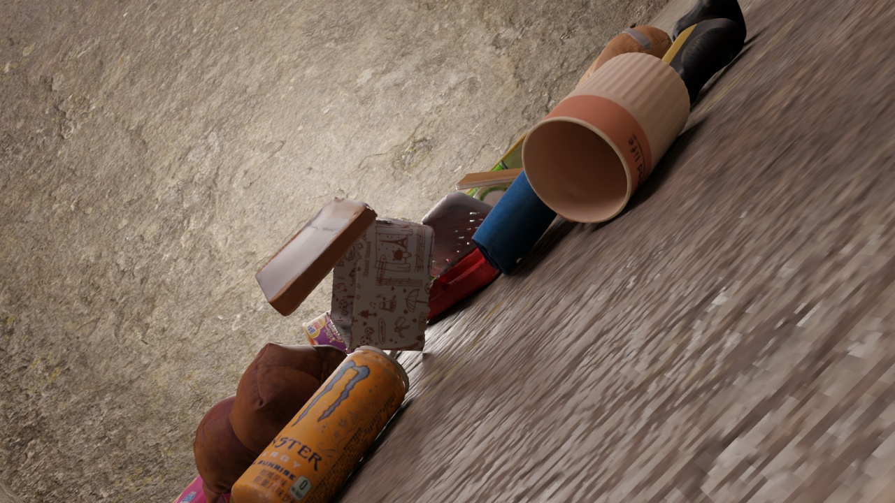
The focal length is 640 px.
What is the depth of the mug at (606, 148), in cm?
47.1
